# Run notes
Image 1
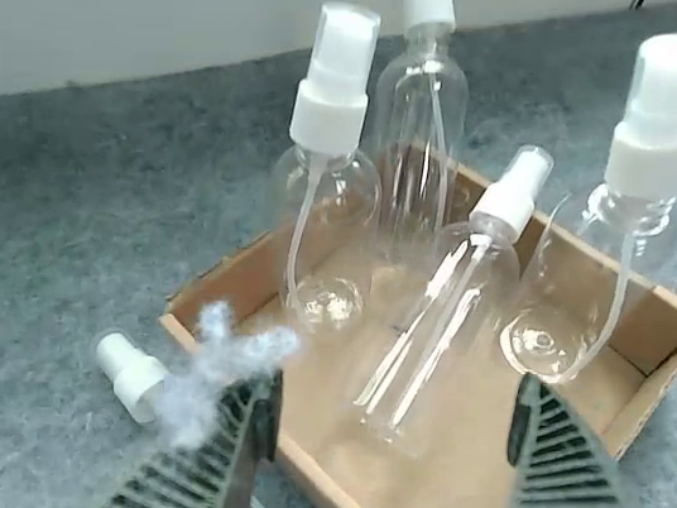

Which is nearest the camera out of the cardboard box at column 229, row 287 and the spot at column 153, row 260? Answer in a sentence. The cardboard box at column 229, row 287 and the spot at column 153, row 260 differ in depth, and the closer of them is the cardboard box at column 229, row 287.
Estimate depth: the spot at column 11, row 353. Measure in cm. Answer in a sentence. Seen from the camera, the spot at column 11, row 353 lies at a depth of 25.8 cm.
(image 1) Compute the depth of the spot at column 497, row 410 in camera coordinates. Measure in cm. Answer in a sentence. The z-distance from the camera to the spot at column 497, row 410 is 23.9 cm.
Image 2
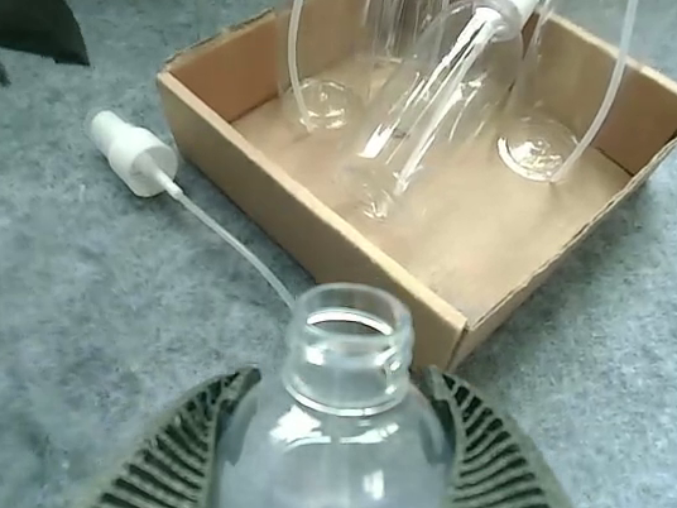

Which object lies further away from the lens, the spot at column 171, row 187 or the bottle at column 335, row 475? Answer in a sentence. Checking the spot at column 171, row 187 against the bottle at column 335, row 475, the farther from the camera turns out to be the spot at column 171, row 187.
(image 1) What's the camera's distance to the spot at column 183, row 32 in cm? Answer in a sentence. The range from the camera to the spot at column 183, row 32 is 37.8 cm.
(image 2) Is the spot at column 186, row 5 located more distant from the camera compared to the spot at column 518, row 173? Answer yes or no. Yes
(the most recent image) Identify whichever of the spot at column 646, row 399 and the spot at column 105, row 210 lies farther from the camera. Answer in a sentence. Between the spot at column 646, row 399 and the spot at column 105, row 210, the object deeper in the scene is the spot at column 105, row 210.
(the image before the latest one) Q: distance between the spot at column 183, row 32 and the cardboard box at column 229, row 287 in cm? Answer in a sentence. A straight line from the spot at column 183, row 32 to the cardboard box at column 229, row 287 would be 21.3 cm long.
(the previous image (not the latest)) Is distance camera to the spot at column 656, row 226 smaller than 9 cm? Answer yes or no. No
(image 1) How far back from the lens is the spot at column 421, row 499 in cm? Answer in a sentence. The spot at column 421, row 499 appears at a camera distance of 21.7 cm.
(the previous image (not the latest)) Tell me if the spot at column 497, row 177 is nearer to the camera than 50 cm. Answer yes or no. Yes
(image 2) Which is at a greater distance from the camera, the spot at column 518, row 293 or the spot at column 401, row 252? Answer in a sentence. When the spot at column 518, row 293 and the spot at column 401, row 252 are compared by camera distance, the farther is the spot at column 401, row 252.
